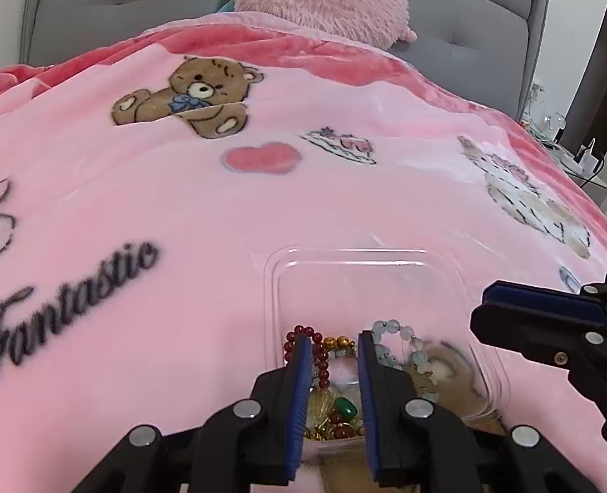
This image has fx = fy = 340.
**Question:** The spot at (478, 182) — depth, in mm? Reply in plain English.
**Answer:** 394 millimeters, roughly.

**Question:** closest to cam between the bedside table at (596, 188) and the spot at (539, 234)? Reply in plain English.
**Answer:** The spot at (539, 234), it seems.

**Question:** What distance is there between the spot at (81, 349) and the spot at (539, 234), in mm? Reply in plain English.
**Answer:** Looks like 439 millimeters.

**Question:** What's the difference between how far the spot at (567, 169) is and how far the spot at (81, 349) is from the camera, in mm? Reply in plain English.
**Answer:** Estimated 702 millimeters.

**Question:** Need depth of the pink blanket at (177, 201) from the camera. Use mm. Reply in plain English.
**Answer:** The depth is 263 millimeters.

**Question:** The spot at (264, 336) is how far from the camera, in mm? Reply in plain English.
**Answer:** 197 millimeters or so.

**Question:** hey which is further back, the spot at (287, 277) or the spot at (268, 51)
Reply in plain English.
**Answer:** I'd go with the spot at (268, 51).

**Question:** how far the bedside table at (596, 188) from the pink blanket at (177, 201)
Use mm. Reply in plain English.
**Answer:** 1346 millimeters

